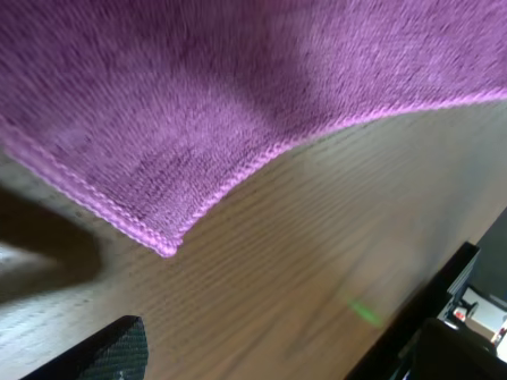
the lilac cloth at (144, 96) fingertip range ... 6.6cm
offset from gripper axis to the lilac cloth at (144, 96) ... 2.9cm to the left, 5.8cm up
